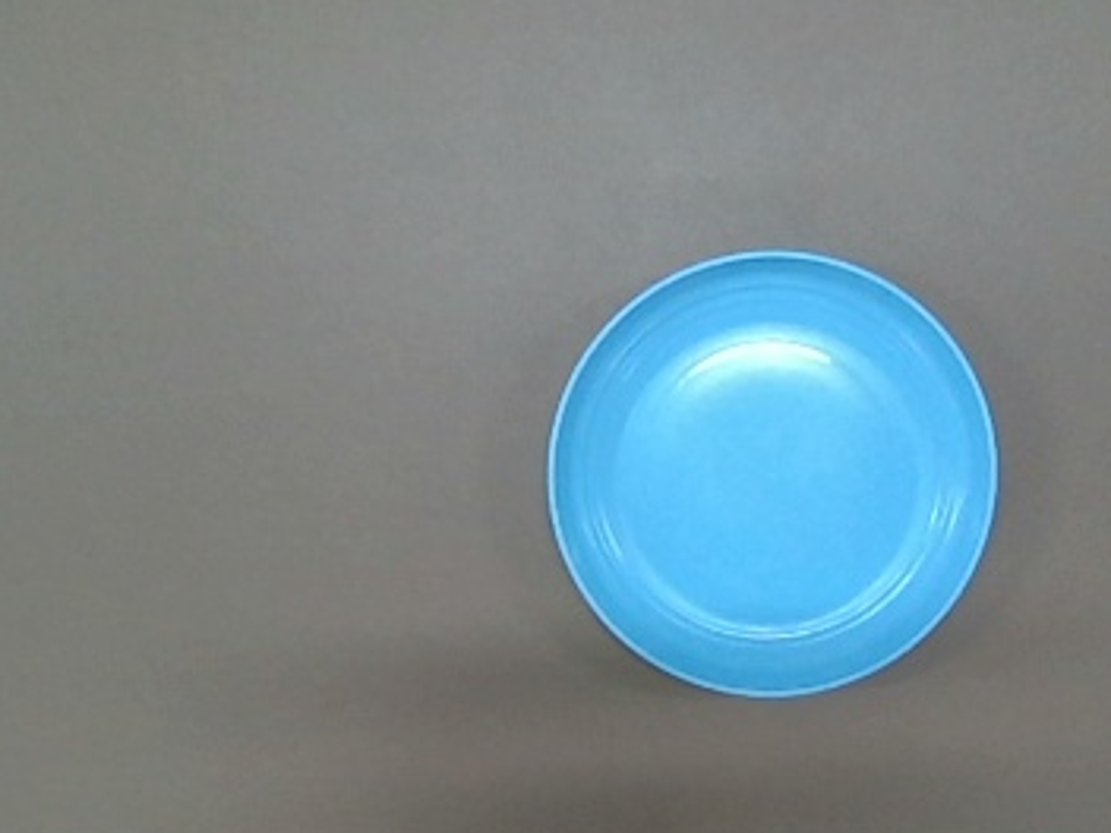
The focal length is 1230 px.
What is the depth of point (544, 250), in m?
0.553
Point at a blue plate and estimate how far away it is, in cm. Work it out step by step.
Pixel: (768, 446)
Endpoints: (550, 474), (995, 474)
Size in pixels = 995 - 550 = 445 px
Actual size ≈ 19.6 cm
Distance = focal length * actual size / size in pixels = 1230 * 19.6 / 445 = 54.2 cm
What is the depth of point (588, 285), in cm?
55.5
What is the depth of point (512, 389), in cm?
56.1
